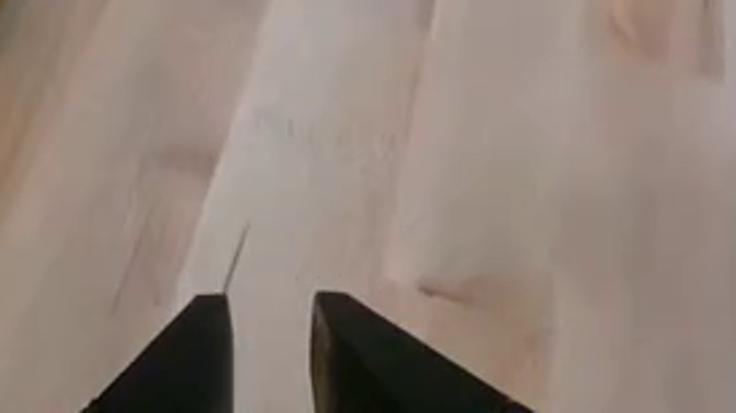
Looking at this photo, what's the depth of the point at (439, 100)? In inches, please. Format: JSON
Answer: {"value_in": 9.8}
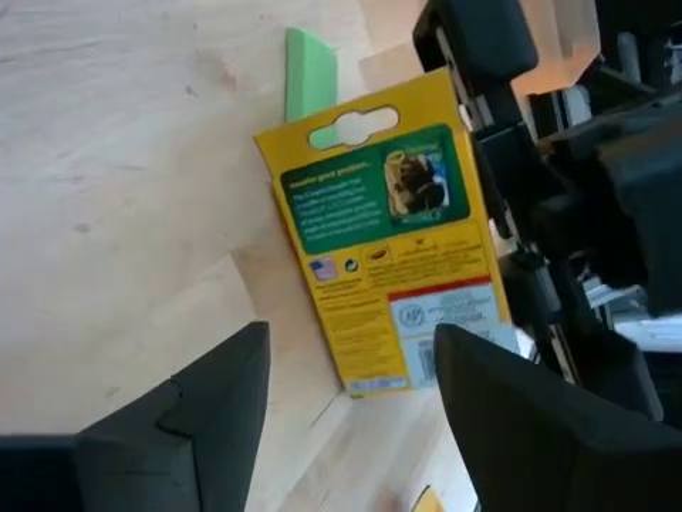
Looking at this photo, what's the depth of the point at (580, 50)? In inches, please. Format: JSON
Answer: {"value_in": 14.8}
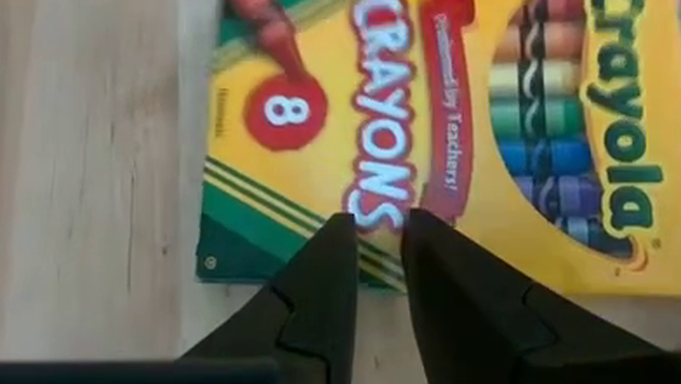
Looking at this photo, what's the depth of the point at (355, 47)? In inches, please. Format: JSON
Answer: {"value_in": 4.5}
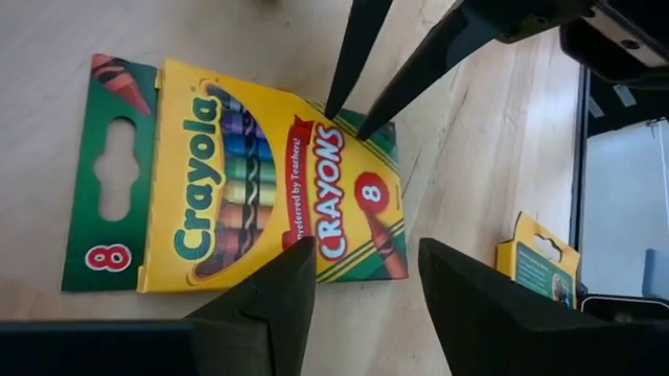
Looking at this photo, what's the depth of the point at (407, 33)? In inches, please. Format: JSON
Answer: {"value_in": 7.5}
